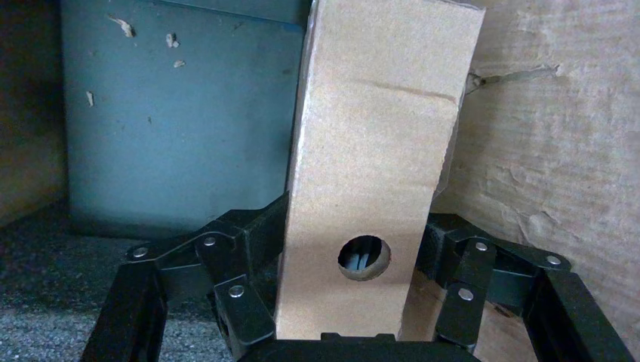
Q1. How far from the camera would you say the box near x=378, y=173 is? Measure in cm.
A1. About 11.3 cm from the camera.

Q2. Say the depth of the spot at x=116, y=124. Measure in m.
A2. Estimated at 0.255 m.

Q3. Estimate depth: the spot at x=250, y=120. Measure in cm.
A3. Approximately 27.1 cm.

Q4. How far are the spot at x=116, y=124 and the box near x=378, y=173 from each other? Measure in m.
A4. About 0.233 m apart.

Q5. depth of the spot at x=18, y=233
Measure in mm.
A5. It's about 225 mm away.

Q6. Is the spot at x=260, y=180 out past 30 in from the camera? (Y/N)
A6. N

